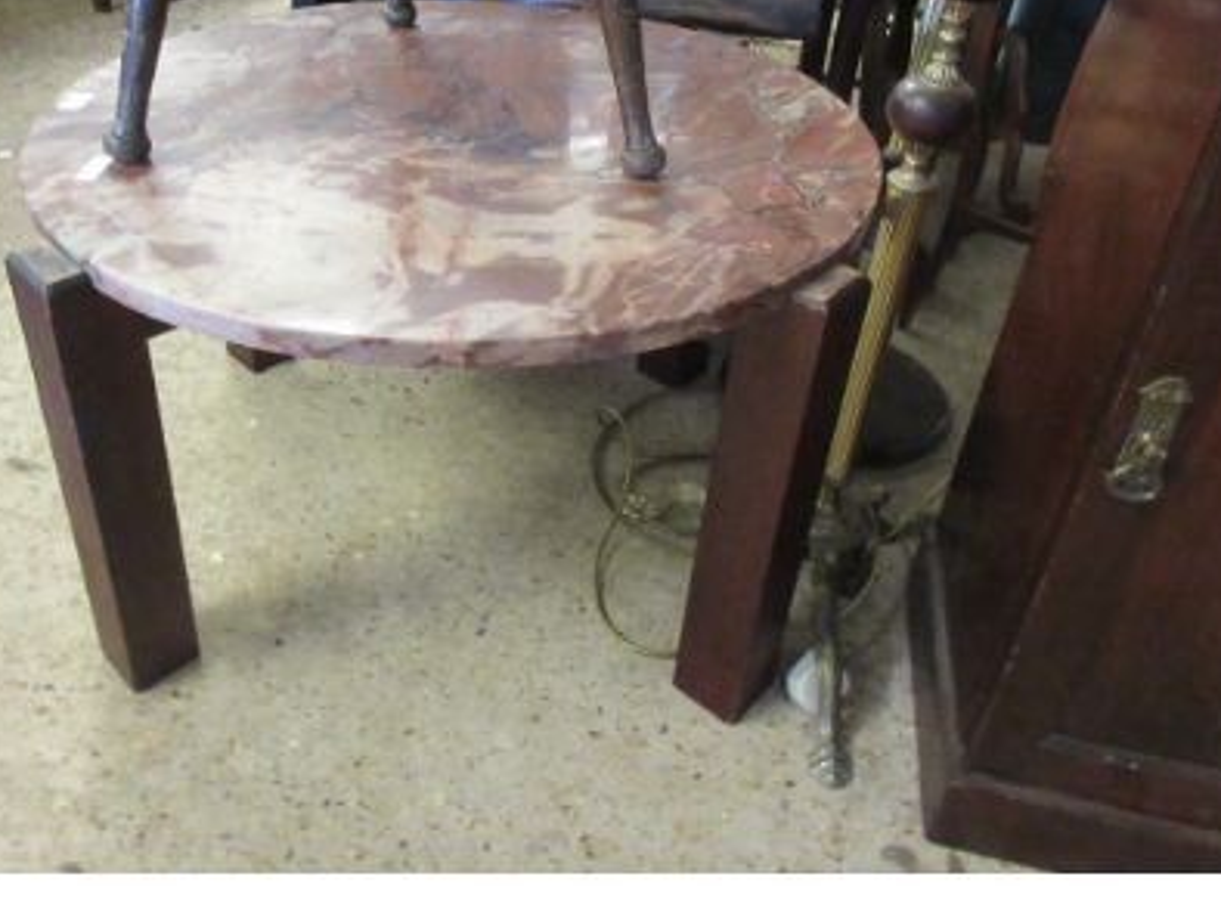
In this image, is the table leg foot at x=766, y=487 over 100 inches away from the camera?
No
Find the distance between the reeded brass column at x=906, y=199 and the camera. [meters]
Maybe 1.682 meters.
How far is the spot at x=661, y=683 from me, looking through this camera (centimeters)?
183.7 centimeters.
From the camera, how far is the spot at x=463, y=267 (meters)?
1.433 meters from the camera.
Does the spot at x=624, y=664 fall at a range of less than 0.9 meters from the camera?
No
